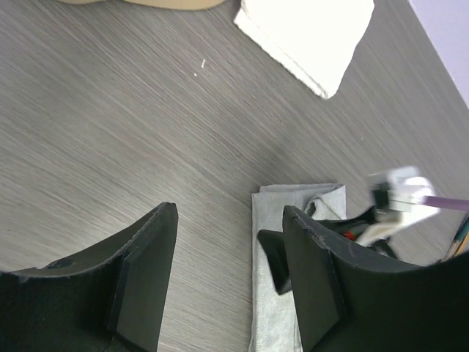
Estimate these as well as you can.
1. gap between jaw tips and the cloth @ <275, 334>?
roughly 346 millimeters
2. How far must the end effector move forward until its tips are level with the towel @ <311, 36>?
roughly 313 millimeters
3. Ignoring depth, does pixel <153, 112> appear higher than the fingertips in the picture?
yes
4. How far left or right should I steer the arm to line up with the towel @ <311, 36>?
right: 110 millimeters
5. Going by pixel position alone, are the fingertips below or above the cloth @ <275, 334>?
above
